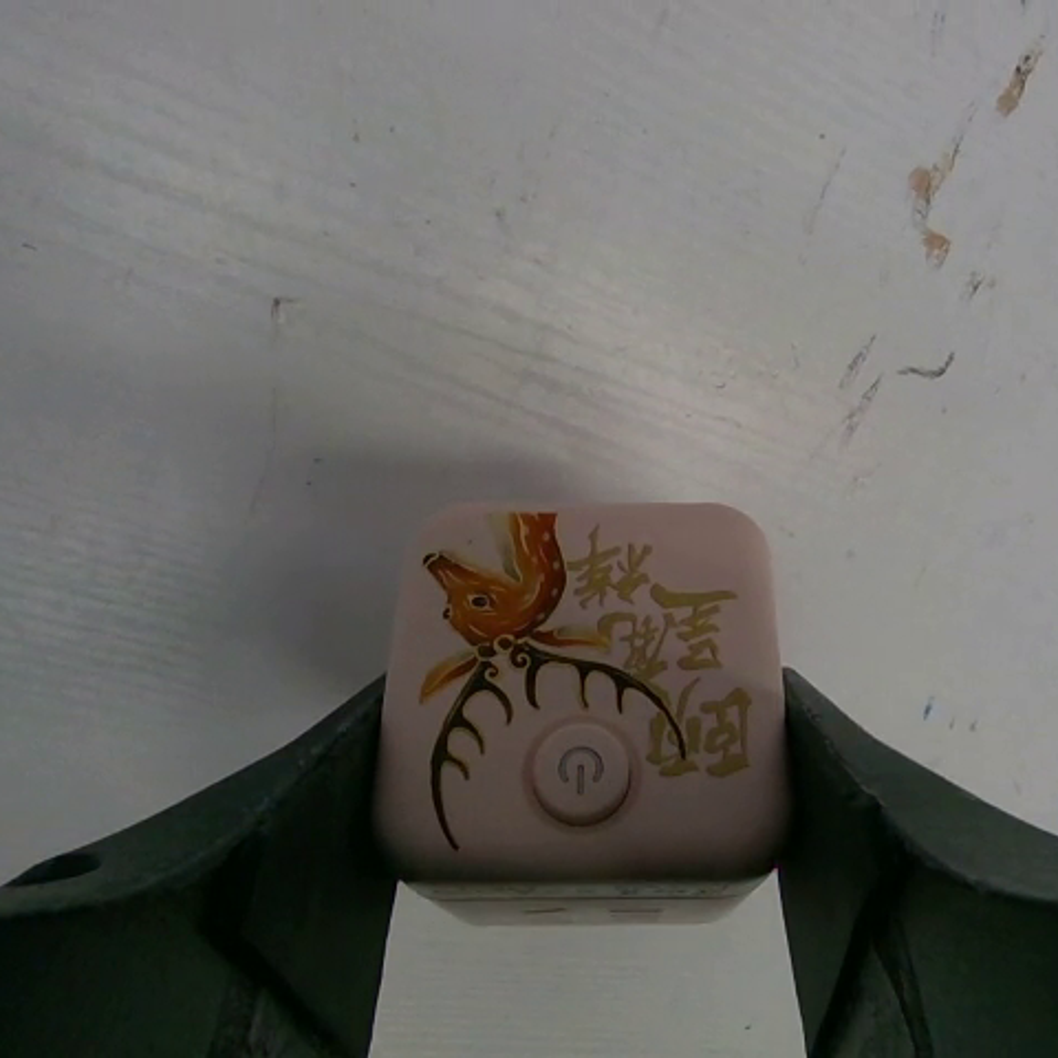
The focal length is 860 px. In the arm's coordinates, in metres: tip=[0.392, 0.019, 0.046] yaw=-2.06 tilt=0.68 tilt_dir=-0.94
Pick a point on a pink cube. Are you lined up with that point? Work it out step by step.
Pink cube: pixel (587, 640)
Spot straight below the gripper: (595, 678)
Gap right in the image ≈ -0.009 m
Gap up in the image ≈ 0.018 m
Image right, in the arm's axes = (cos(yaw), sin(yaw)) = (cos(-2.06), sin(-2.06)) = (-0.470, -0.883)
Image up, in the arm's axes = (-sin(yaw), cos(yaw)) = (0.883, -0.470)
Move = gap right × image right + gap up × image up = -0.009 × (-0.470, -0.883) + 0.018 × (0.883, -0.470) = (0.020, -0.001) m
Target = tip + move = (0.392, 0.019) + (0.020, -0.001) = (0.412, 0.018) m
Length of the move = √(0.020² + (-0.001)²) = 0.02002 m
Lined up (within 0.02 m)? 0.02002 ≥ 0.02, so no
